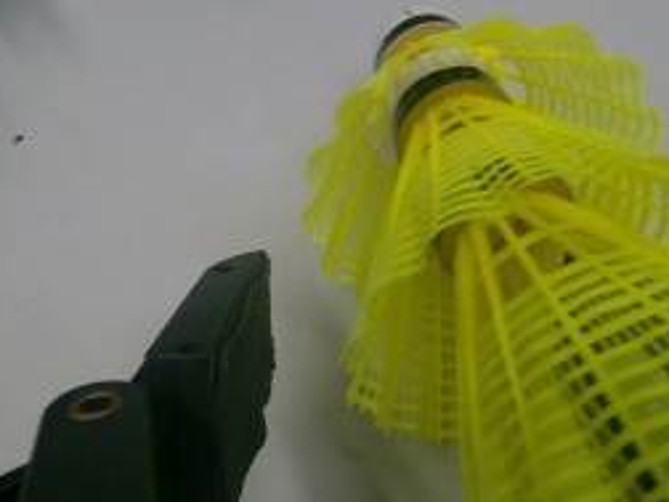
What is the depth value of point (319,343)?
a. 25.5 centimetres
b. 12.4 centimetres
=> b
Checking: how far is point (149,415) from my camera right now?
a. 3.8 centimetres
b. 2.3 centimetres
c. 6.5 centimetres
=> c
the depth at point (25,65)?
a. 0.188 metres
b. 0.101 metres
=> a
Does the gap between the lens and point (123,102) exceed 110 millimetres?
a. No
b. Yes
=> b
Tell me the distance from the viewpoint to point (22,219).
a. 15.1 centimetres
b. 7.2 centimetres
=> a
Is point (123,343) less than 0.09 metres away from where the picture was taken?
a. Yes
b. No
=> b
